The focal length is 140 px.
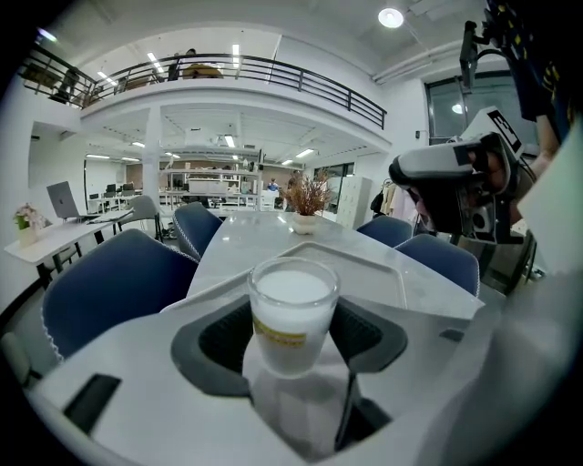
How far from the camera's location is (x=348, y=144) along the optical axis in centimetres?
368.1

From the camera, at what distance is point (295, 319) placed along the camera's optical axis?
0.203 feet

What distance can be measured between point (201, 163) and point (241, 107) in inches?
186.57

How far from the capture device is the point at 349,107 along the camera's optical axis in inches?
97.84

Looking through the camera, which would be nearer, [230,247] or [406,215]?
[230,247]

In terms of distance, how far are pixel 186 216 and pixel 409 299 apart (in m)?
0.768

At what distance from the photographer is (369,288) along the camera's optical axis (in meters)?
0.243

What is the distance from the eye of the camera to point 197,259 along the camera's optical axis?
417mm

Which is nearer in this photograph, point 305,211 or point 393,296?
point 393,296

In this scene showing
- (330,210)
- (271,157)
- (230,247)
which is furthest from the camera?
(330,210)

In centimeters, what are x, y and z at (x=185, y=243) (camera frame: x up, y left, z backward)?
(-4.6, 38.1, -41.8)

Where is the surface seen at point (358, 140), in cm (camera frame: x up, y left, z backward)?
(218.7, -160.2, -280.1)

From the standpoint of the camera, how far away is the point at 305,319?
0.062 m

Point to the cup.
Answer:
(293, 315)

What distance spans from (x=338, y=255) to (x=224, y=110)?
12.048ft

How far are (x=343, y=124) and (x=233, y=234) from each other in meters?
3.283

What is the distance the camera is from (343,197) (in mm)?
4314

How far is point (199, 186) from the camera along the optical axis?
81.26 inches
